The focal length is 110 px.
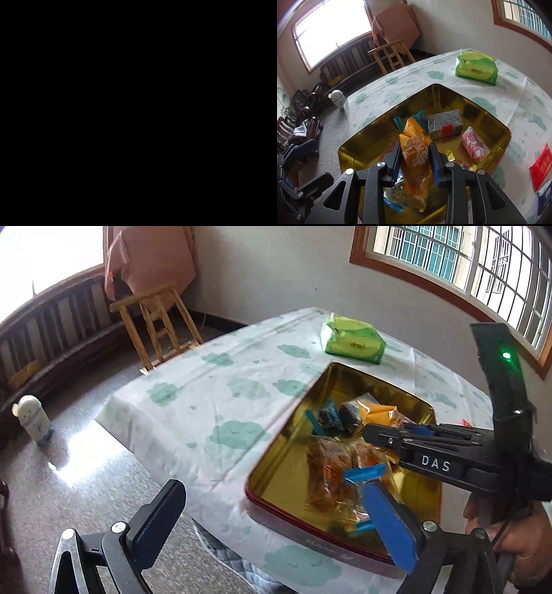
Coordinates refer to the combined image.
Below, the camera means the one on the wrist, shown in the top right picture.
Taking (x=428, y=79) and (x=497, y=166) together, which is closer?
(x=497, y=166)

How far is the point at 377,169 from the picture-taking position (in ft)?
0.231

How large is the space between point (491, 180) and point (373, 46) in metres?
2.746

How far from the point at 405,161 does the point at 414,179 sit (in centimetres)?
2.2

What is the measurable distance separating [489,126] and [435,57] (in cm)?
40.9

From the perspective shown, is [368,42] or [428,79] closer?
[428,79]

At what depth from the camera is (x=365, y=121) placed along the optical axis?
0.253m

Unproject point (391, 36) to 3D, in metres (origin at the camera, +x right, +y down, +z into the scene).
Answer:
(-0.435, -1.458, 1.487)

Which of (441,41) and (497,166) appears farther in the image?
(441,41)

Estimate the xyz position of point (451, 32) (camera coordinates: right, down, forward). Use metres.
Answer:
(0.523, -1.199, 1.076)

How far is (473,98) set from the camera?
226mm

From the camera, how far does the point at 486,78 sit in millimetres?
237

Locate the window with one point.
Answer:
[330,32]

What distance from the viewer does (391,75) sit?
39.0 cm

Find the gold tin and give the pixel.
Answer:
(505, 136)

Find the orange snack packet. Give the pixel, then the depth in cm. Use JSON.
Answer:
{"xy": [417, 155], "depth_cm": 9.4}

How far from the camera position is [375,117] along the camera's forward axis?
9.98 inches

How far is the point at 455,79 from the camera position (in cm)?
28.6

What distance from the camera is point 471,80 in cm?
27.2

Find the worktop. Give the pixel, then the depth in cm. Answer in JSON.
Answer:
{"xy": [400, 86], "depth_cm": 31.7}

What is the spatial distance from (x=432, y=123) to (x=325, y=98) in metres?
2.363
